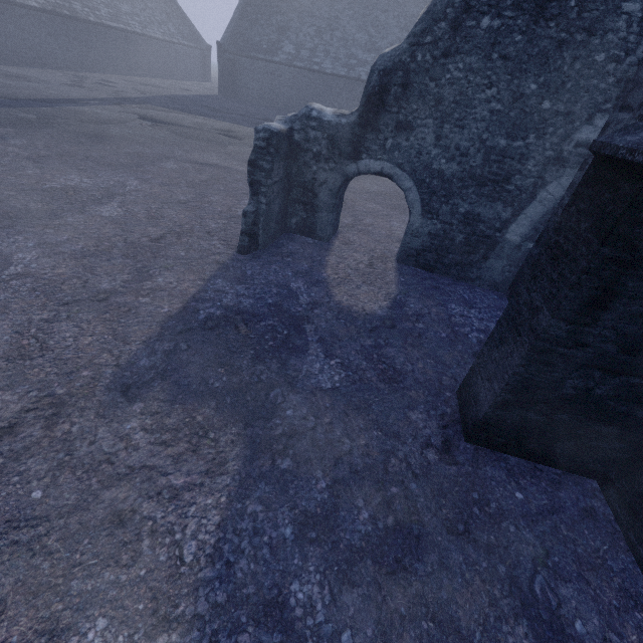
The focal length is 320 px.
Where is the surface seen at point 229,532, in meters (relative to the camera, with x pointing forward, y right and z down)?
(1.98, -0.56, 1.30)

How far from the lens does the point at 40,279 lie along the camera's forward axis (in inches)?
142

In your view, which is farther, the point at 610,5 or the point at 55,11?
the point at 55,11

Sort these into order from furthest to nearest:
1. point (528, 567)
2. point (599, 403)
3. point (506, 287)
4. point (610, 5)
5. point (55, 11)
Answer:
point (55, 11) > point (506, 287) > point (610, 5) > point (599, 403) > point (528, 567)

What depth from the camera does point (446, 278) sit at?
5434mm

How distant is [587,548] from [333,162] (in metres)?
5.22

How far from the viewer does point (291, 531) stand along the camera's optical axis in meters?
2.04

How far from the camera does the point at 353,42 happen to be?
23.8 metres

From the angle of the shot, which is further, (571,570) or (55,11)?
(55,11)

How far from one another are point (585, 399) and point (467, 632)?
1.67 meters

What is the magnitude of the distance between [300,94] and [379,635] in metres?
29.9

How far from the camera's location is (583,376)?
2201mm

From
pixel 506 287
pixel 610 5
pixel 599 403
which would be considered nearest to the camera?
pixel 599 403

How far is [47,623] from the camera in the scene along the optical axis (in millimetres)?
1551

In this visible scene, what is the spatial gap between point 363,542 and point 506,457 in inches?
59.8

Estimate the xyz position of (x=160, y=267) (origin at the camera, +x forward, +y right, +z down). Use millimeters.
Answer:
(4211, -2112, -704)

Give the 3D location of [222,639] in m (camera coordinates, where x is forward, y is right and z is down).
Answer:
(1.61, -0.49, 1.59)

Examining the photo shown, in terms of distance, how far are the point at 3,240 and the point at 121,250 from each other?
135cm

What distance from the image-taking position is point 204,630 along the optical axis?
1.62 m

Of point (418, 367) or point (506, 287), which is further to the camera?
point (506, 287)

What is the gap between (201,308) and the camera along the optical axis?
367 centimetres

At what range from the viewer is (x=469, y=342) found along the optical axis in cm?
405

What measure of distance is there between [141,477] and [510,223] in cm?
544
